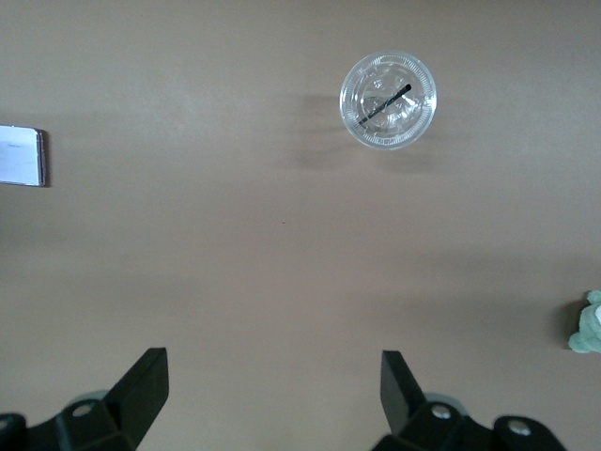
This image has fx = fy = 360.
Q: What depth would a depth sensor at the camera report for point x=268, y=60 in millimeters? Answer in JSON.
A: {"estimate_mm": 508}
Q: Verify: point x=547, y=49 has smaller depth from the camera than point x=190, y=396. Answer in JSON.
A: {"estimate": true}
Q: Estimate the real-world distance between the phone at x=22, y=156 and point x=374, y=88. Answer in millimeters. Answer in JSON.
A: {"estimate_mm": 526}
